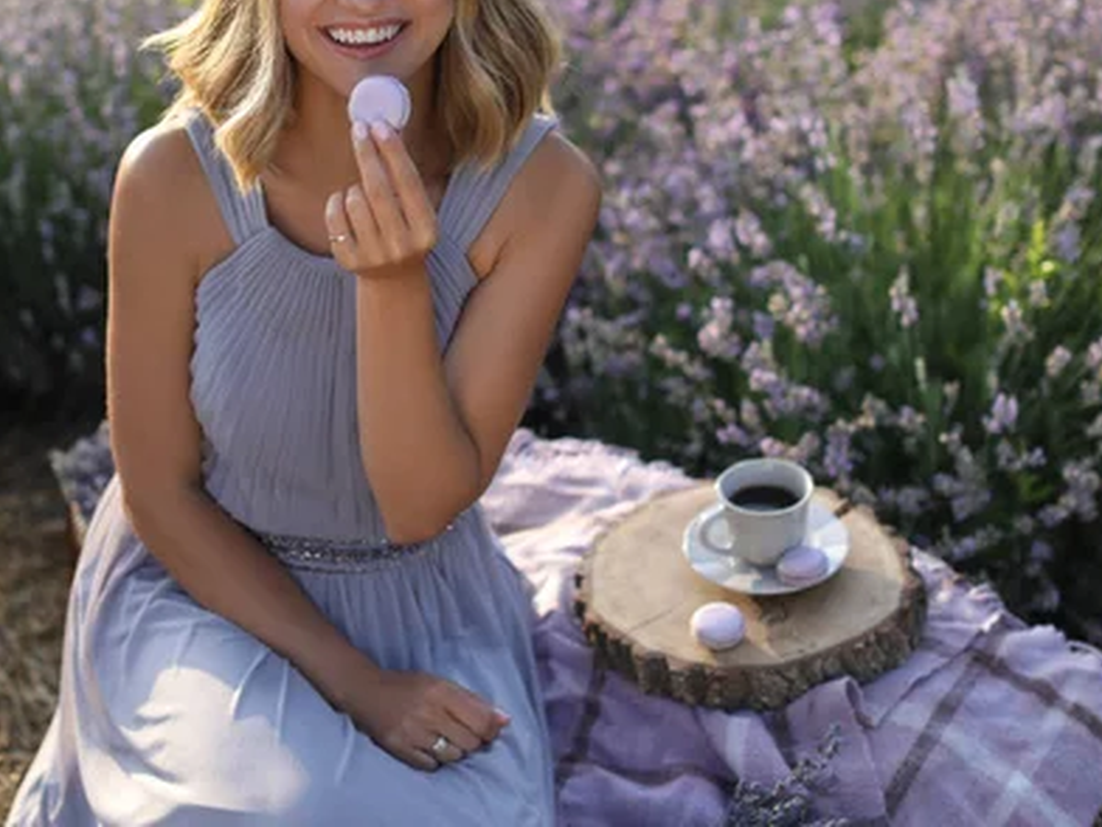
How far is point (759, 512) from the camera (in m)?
2.596
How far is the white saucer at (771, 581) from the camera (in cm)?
259.4
